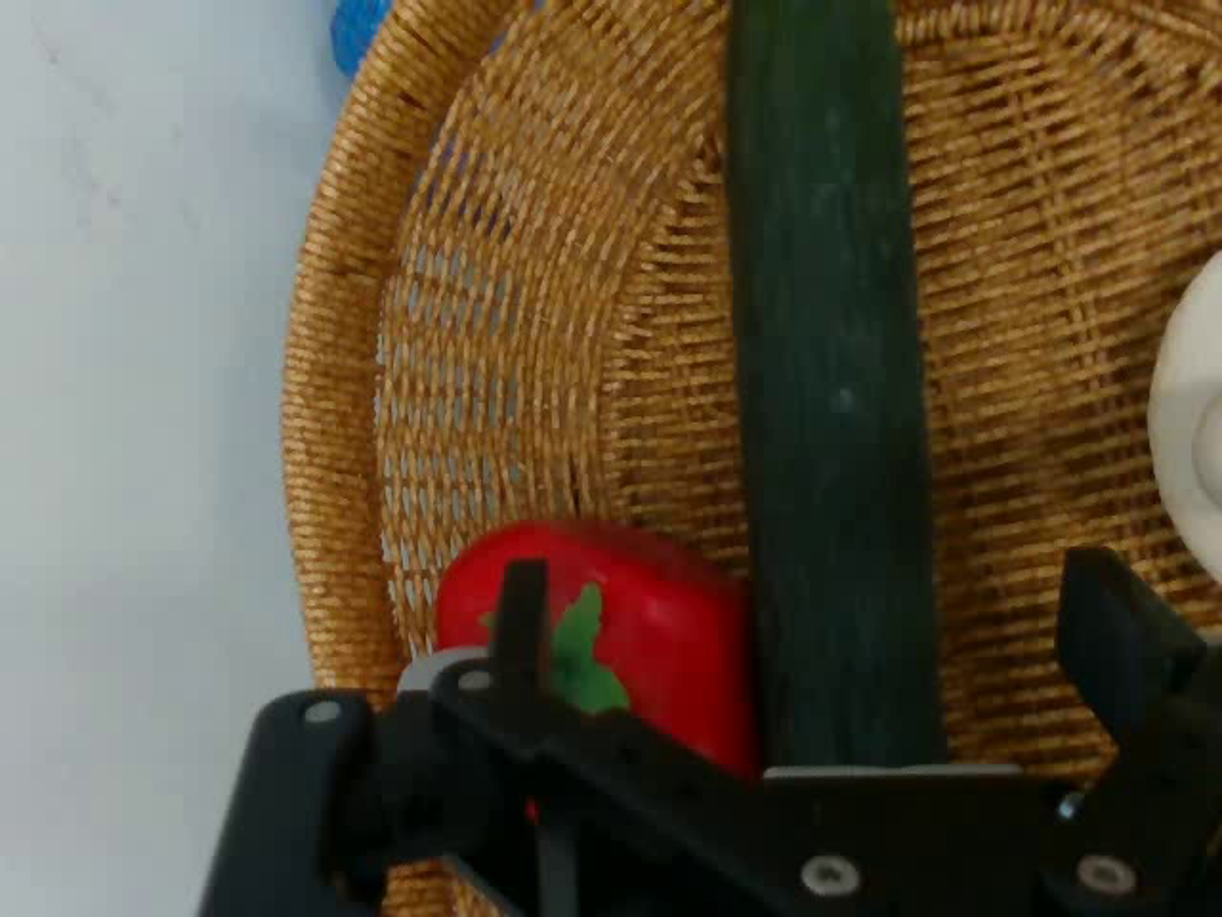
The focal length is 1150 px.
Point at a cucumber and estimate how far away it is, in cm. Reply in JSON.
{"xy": [831, 383], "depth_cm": 22.4}
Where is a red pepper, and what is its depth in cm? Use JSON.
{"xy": [652, 631], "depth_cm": 22.8}
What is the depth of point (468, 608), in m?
0.239
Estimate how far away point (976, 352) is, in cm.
25.0
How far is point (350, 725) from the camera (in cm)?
12.8
